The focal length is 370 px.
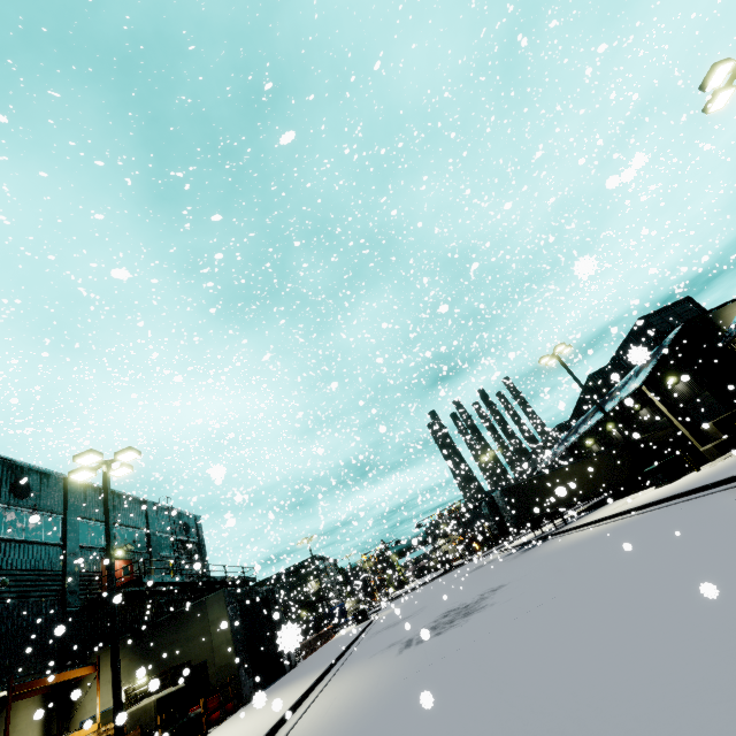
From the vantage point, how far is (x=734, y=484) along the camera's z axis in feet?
37.7

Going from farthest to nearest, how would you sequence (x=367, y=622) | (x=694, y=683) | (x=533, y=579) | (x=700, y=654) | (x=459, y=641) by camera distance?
(x=367, y=622)
(x=533, y=579)
(x=459, y=641)
(x=700, y=654)
(x=694, y=683)

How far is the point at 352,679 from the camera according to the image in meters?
11.9

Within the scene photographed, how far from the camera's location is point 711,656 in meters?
3.62

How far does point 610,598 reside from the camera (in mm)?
6922

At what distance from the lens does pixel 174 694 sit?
42.8ft

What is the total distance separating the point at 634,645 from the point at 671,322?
3319 cm

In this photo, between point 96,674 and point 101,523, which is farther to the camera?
point 101,523

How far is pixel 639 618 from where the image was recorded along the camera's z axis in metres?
5.36

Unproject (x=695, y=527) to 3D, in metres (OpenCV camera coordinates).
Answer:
(8.02, 3.91, 9.02)

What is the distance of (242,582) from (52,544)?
18.1 meters

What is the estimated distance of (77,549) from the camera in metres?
21.4

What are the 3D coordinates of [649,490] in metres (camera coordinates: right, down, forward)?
(16.76, 7.30, 21.94)

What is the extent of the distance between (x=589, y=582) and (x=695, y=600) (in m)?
4.45

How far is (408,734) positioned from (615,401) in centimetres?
2866

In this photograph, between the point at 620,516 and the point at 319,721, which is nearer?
the point at 319,721

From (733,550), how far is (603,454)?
2704cm

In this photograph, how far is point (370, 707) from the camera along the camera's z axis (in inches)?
302

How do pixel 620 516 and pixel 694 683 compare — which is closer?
pixel 694 683

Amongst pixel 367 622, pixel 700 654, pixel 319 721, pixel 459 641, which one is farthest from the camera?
pixel 367 622

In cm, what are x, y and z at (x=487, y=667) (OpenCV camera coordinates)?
(212, 534, 656)

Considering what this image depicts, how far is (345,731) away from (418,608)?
20.6m

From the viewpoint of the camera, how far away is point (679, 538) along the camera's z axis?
872 cm
